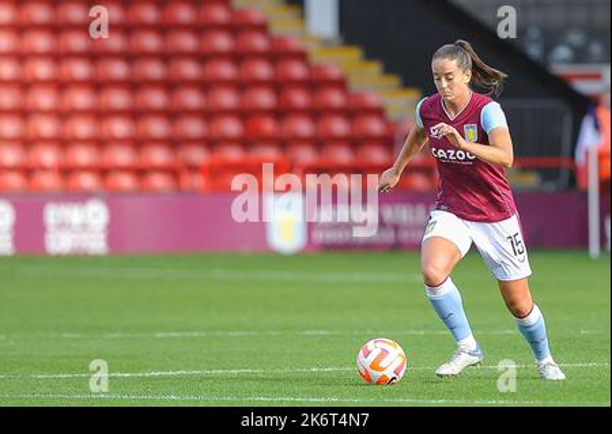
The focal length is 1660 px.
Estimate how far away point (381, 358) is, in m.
9.883
